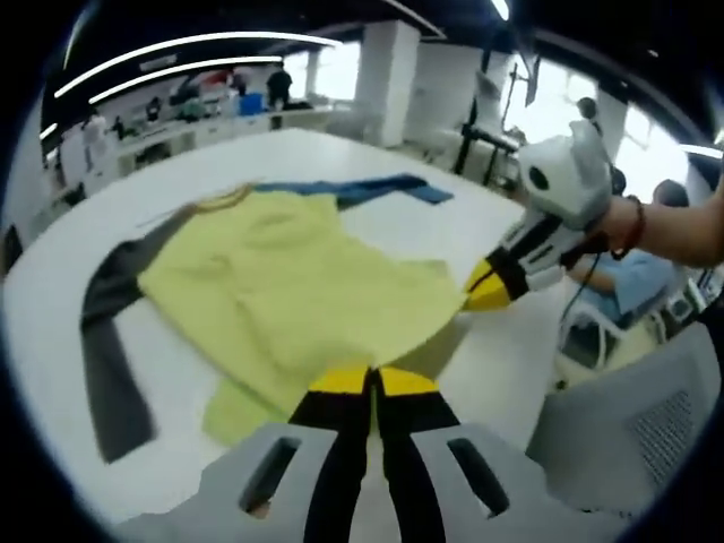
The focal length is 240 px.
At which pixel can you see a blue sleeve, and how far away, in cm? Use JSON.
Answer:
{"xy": [362, 190], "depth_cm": 42.0}

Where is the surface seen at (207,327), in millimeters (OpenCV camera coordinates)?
(-143, 54, 170)

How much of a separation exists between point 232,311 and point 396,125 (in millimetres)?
4697

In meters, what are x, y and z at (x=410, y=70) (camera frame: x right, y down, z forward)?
(0.743, -3.696, 3.406)

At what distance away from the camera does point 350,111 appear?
8.227ft

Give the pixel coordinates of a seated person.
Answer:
[628,306]

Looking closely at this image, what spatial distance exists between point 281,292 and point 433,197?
0.356 m

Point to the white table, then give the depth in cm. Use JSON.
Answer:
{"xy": [498, 226], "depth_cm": 40.6}

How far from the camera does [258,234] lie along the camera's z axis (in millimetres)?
277

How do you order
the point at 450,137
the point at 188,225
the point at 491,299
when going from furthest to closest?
1. the point at 450,137
2. the point at 188,225
3. the point at 491,299

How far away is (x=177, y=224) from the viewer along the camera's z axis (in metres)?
0.278

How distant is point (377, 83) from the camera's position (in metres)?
3.468

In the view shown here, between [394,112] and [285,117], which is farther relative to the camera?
[394,112]

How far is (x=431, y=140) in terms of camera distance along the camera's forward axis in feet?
13.801

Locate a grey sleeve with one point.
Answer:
(108, 351)

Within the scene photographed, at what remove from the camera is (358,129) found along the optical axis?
8.216 ft

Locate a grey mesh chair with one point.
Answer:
(634, 436)

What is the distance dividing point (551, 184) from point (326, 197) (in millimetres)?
301

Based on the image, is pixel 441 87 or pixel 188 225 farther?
pixel 441 87

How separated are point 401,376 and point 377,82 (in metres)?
4.782

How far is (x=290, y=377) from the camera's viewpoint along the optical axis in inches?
5.97

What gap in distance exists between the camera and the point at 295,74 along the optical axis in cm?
407.0
